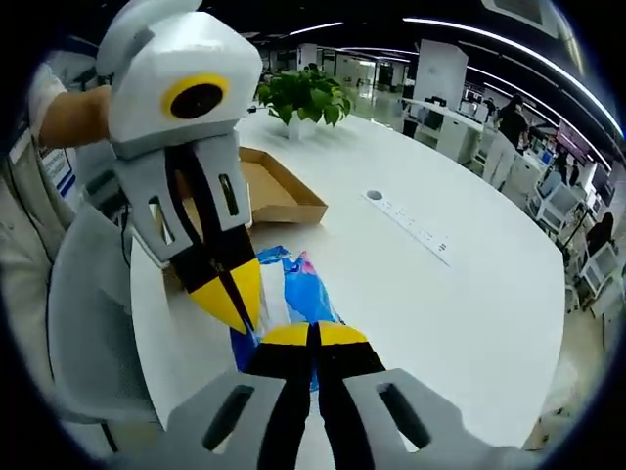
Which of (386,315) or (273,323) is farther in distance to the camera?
(386,315)

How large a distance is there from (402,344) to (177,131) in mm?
334

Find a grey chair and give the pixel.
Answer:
(93, 333)

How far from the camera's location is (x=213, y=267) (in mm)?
108

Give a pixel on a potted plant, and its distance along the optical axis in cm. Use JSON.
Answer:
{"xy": [305, 96], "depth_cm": 59.9}

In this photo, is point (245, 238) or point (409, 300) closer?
point (245, 238)

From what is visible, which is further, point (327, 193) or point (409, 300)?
point (327, 193)

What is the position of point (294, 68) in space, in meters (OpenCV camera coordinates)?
(-0.600, -5.130, 4.972)

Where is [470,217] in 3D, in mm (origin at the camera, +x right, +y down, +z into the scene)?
(438, -38, 454)

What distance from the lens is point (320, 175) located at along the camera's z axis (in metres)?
0.556

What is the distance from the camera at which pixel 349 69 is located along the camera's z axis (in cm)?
492.5

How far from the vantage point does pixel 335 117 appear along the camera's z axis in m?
0.643

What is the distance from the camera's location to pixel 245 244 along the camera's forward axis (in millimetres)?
119

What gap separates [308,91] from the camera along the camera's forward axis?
588 mm

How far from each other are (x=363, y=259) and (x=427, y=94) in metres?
5.639

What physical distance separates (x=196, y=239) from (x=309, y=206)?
25.6 cm

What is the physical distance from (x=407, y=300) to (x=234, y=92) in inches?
13.45

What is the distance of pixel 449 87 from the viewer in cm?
328.6

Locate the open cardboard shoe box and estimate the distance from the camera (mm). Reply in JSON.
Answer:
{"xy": [279, 191], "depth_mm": 450}

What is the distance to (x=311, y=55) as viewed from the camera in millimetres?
4810
